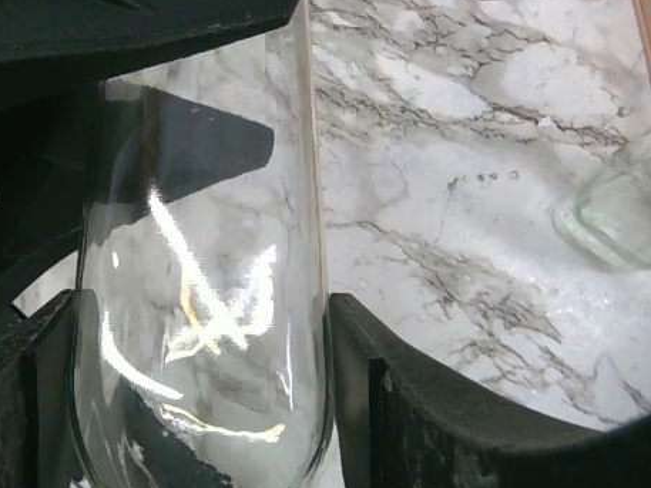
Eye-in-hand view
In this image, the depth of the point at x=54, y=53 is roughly 0.120 meters.
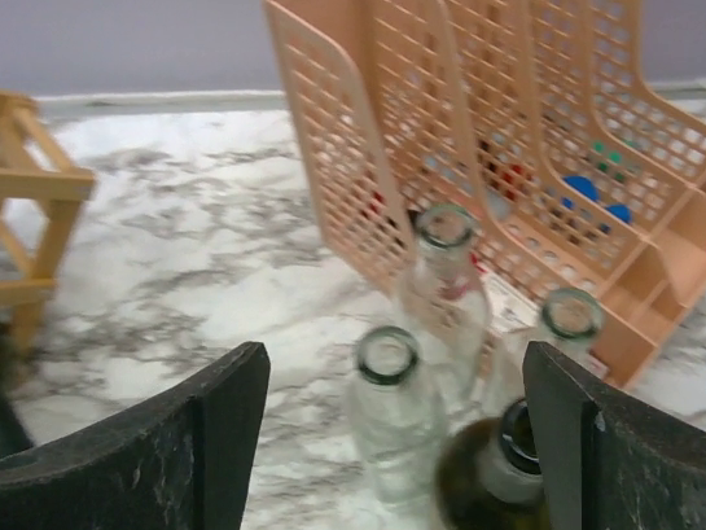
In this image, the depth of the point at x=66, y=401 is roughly 0.536 meters.
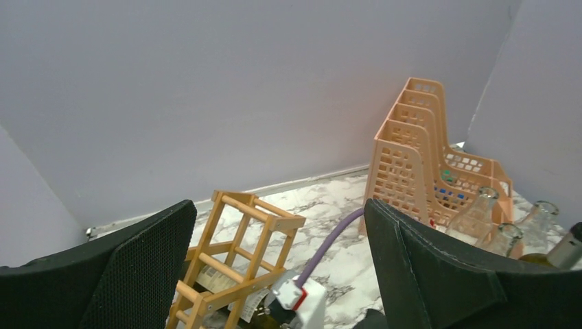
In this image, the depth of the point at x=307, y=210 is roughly 0.787 meters.
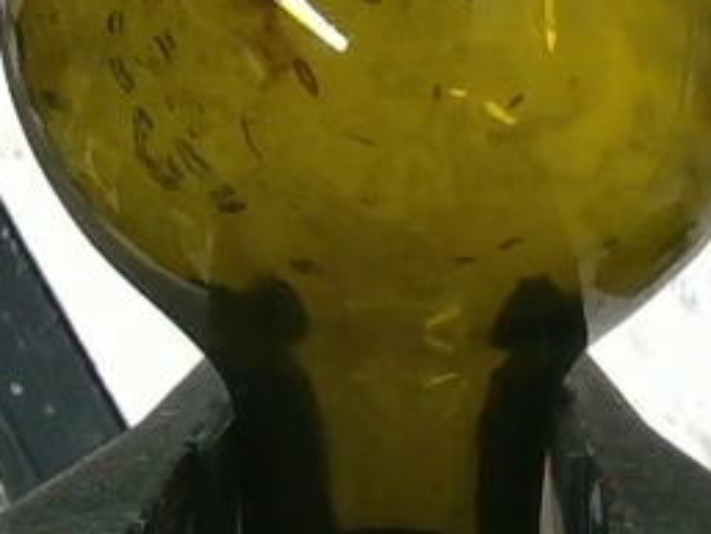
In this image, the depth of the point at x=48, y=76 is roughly 0.097 meters.
